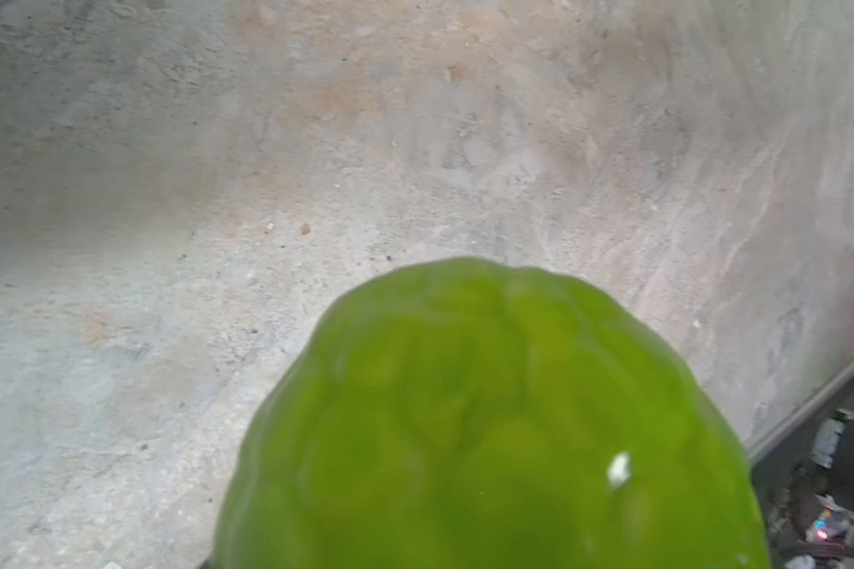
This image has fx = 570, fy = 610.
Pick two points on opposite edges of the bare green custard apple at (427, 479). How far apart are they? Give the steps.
True span ≈ 6.0 cm
Opposite edges: (233, 479), (748, 479)
Apparent span = 748 - 233 = 515 px
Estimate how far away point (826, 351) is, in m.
0.451
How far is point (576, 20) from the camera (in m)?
0.274
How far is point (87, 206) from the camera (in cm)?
16.6
